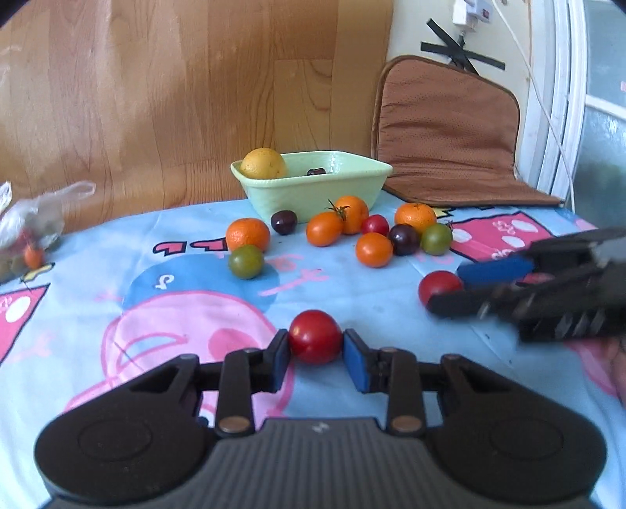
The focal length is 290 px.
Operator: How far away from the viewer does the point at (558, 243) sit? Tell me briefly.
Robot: Seen from the camera, the point at (558, 243) lies at a depth of 14 cm.
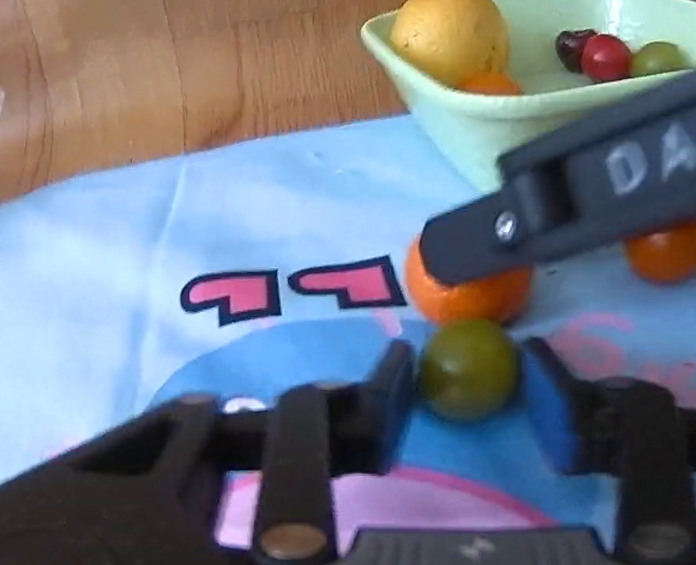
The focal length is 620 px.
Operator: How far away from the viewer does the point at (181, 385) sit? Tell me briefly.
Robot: Seen from the camera, the point at (181, 385) lies at a depth of 19 cm.
